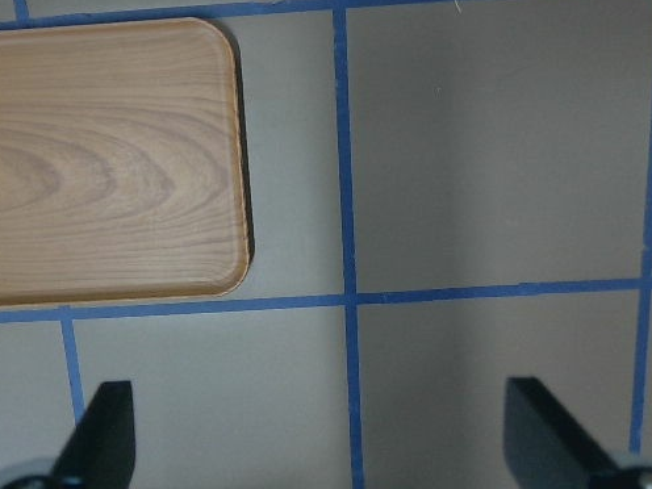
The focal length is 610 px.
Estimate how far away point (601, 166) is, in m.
0.48
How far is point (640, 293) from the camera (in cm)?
49.7
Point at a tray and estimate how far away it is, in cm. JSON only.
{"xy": [44, 166], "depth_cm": 48.8}
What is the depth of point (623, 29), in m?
0.45
